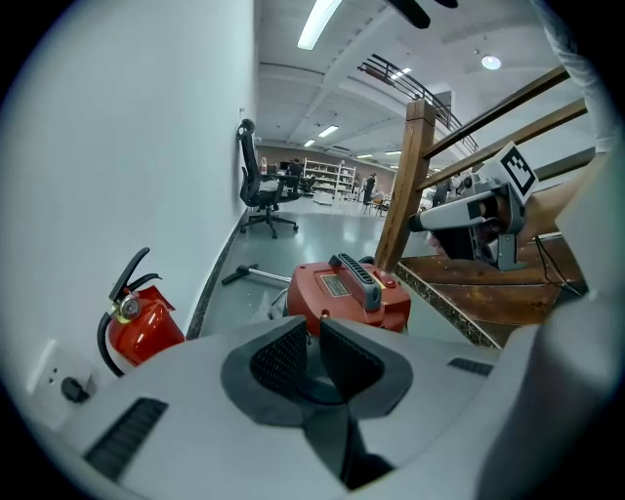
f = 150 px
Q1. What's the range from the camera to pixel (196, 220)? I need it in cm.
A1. Estimated at 58.3 centimetres.

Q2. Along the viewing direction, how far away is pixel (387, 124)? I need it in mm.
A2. Close to 3012 millimetres.

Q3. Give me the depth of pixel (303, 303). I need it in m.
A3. About 0.223 metres.

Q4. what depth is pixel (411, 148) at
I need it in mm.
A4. About 739 millimetres from the camera.

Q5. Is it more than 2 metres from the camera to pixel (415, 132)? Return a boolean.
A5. False

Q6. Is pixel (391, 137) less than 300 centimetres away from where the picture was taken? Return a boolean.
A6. False

